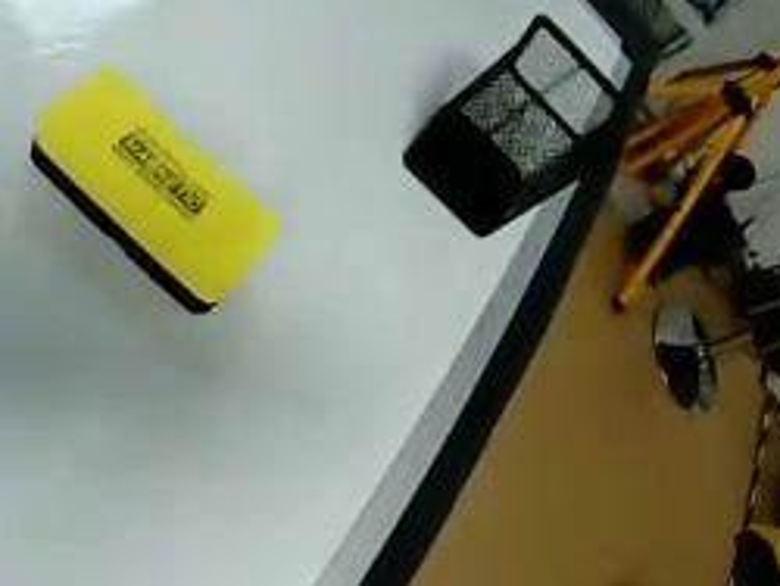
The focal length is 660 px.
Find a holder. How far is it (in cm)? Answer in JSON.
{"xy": [522, 126], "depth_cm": 34.0}
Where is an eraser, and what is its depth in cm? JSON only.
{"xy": [157, 188], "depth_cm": 25.8}
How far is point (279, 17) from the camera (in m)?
0.376
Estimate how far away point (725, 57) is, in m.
2.041
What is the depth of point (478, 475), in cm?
129.8
